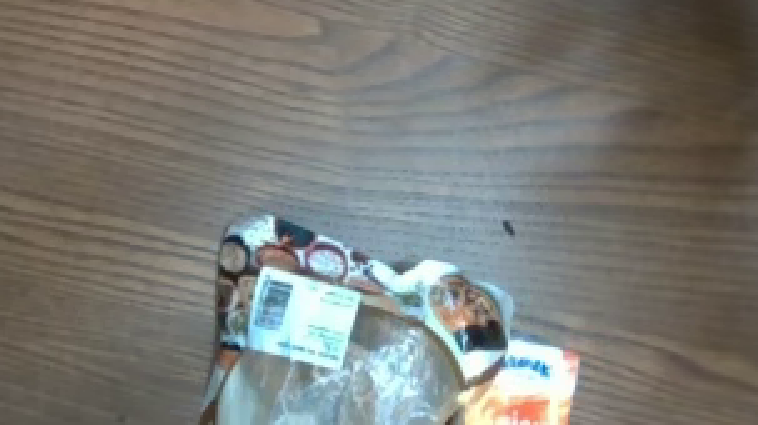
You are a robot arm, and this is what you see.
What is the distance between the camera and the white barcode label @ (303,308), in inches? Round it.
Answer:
Estimated at 15 in.
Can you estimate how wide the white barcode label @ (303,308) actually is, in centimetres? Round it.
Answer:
Something like 5 cm.
